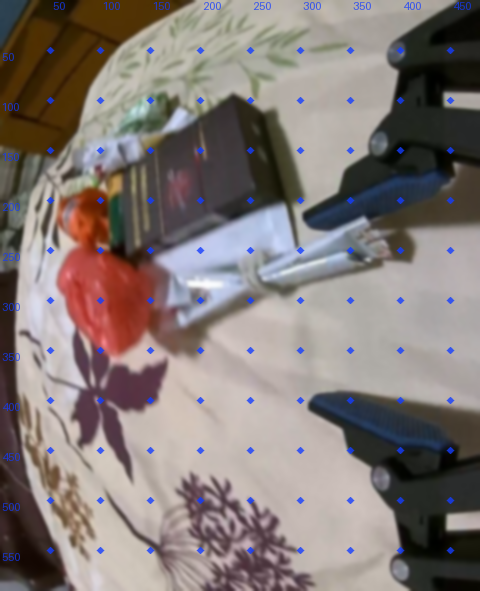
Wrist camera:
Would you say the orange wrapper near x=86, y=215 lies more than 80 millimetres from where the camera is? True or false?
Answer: True
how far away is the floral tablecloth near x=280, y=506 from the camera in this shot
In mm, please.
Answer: Roughly 130 millimetres
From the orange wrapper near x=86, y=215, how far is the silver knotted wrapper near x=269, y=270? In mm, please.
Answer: Roughly 133 millimetres
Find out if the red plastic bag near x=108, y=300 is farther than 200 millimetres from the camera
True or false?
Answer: False
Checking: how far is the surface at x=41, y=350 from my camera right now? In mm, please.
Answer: Roughly 332 millimetres
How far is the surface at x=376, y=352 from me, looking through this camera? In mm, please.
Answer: Roughly 114 millimetres
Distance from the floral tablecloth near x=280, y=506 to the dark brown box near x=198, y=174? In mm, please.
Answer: Roughly 156 millimetres
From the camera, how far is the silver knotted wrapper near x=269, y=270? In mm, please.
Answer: Roughly 131 millimetres
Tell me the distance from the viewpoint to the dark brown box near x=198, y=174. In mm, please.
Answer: Roughly 145 millimetres
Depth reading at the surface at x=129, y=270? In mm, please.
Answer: Roughly 160 millimetres
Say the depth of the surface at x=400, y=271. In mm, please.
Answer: Roughly 111 millimetres
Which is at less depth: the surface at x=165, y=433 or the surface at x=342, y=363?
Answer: The surface at x=342, y=363
